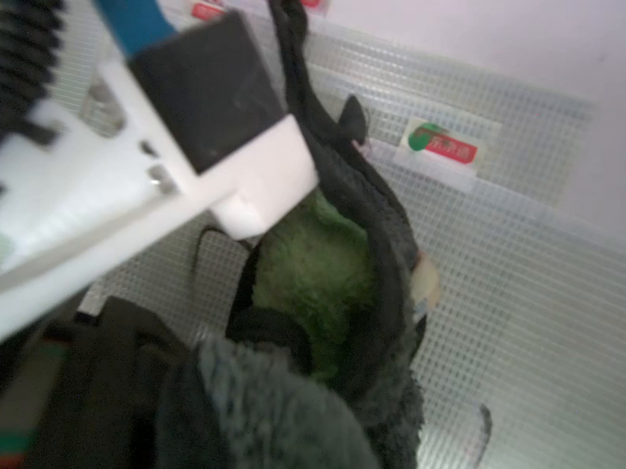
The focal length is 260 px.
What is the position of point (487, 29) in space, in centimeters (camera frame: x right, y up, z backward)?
(7.3, 8.1, -11.8)

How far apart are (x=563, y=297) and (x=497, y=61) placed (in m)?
0.092

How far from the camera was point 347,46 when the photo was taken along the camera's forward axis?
0.120 m

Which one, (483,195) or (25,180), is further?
(483,195)

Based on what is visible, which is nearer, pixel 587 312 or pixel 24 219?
pixel 24 219

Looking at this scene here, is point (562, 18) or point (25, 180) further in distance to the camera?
point (562, 18)

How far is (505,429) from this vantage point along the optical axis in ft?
0.366

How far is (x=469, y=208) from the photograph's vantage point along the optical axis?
0.373ft

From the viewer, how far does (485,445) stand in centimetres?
11.2

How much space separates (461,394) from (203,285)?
0.396 ft

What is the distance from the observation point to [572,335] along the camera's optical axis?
11.1 centimetres

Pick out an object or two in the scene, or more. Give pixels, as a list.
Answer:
- cloth (313,263)

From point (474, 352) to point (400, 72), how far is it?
0.114m

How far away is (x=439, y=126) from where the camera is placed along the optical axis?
0.116 meters

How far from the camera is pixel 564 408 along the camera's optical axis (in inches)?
4.34

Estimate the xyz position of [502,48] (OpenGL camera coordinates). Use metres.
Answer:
(0.078, 0.073, -0.117)

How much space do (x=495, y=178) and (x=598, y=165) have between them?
0.036 m

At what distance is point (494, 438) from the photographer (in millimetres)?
112
